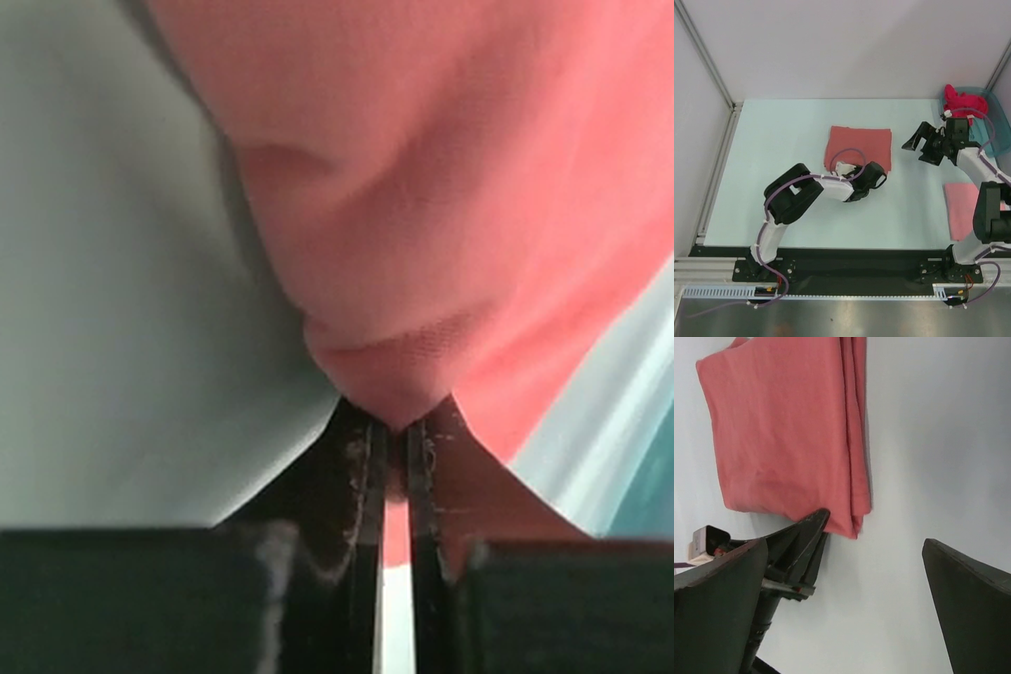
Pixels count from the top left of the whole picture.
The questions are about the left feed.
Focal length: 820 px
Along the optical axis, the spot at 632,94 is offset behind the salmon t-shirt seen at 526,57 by 5.9 centimetres.
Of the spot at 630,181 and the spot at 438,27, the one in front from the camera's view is the spot at 438,27.
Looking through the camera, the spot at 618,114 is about 16.3 centimetres away.
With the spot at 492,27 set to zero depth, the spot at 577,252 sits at 7.4 centimetres.
